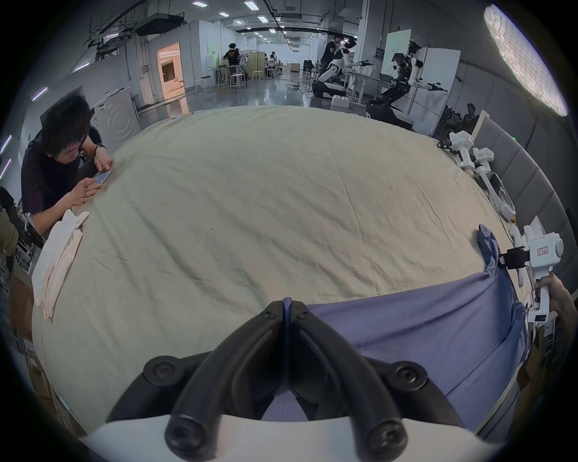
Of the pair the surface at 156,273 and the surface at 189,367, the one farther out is the surface at 156,273.
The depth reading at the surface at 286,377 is 8.3 cm.
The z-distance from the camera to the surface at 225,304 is 16.5 cm.
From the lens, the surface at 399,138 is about 51.9 cm away.
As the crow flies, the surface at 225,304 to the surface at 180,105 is 501.4 cm.
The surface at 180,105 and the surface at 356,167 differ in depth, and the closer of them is the surface at 356,167.
